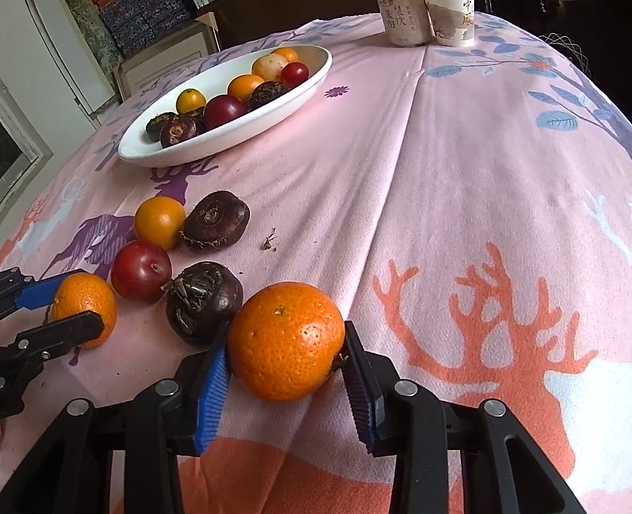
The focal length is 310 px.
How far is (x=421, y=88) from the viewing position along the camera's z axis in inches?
9.41

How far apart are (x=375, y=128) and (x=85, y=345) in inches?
9.96

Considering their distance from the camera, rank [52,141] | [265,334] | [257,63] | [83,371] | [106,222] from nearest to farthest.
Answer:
[265,334] → [83,371] → [106,222] → [257,63] → [52,141]

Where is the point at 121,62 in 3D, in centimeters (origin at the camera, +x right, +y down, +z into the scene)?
(-99.5, -103.2, 113.4)

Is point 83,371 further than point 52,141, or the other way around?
point 52,141

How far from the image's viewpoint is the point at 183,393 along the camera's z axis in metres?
0.07

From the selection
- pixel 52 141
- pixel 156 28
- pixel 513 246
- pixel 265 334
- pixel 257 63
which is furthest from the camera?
pixel 156 28

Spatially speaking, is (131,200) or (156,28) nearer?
(131,200)

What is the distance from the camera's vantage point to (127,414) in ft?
0.20

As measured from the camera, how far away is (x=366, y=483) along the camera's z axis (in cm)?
8.9

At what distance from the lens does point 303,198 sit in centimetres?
19.4

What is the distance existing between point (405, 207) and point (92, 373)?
0.22m

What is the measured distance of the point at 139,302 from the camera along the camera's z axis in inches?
6.87

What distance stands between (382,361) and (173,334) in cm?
11.6

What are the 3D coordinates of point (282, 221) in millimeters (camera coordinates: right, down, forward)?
(-20, -22, 187)

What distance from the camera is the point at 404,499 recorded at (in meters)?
0.04

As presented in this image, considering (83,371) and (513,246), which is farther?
(83,371)

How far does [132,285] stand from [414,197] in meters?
0.17

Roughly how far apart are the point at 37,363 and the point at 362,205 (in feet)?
0.66

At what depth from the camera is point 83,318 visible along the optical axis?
12.7 centimetres

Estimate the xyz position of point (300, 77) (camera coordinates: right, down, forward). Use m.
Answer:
(-0.012, -0.184, 0.279)

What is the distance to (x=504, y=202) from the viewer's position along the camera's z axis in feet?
0.47

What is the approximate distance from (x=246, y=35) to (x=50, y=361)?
1306 mm
